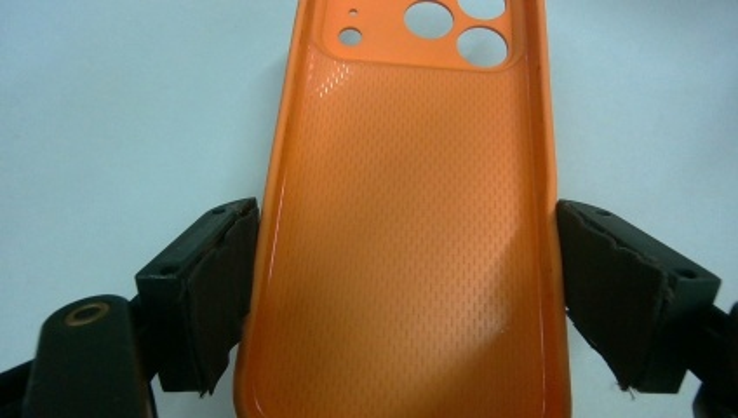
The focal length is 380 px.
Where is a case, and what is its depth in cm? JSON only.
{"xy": [409, 227], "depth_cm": 9.5}
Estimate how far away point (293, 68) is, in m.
0.103
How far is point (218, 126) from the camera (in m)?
0.160
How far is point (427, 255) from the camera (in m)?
0.093
